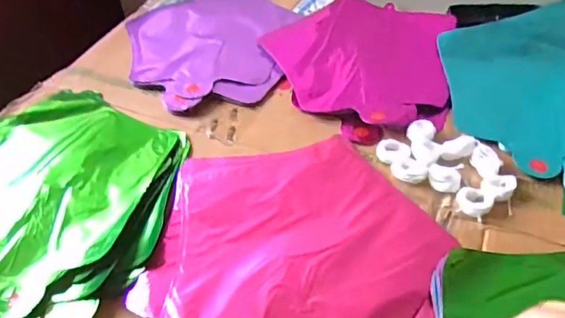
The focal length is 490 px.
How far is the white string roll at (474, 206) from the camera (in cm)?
42.9
